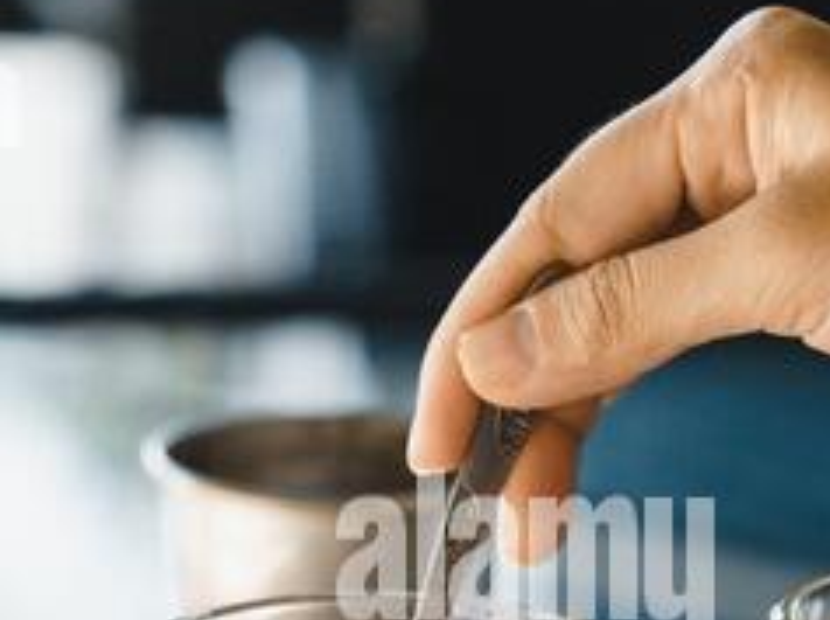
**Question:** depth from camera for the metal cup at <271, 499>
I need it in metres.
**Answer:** 0.75 metres or so.

